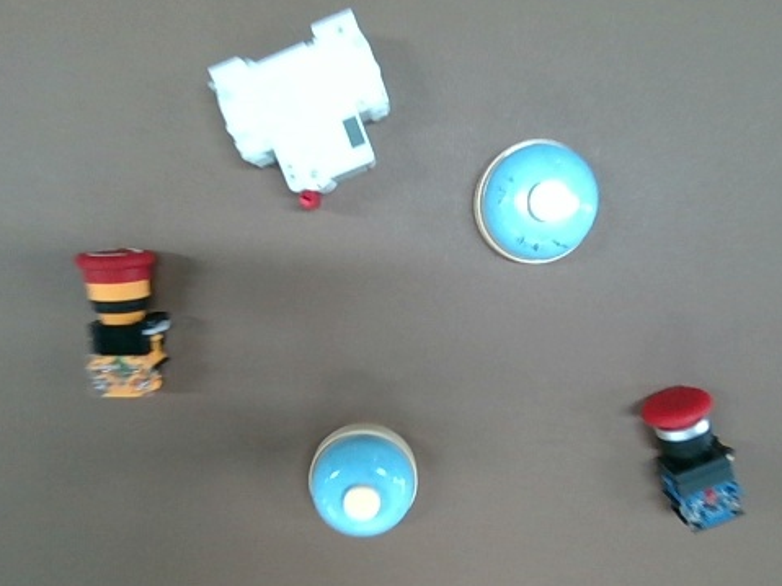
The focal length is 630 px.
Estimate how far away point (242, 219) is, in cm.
34.4
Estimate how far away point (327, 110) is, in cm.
30.0
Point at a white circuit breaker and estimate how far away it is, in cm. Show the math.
Pixel: (299, 103)
Opposite edges: (235, 143), (381, 82)
Span in pixels = √((381 − 235)² + (143 − 82)²) = 158 px
Real span ≈ 7.6 cm
Distance = focal length × real span / span in pixels = 630 × 7.6 / 158 = 30.3 cm
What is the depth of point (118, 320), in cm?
32.8
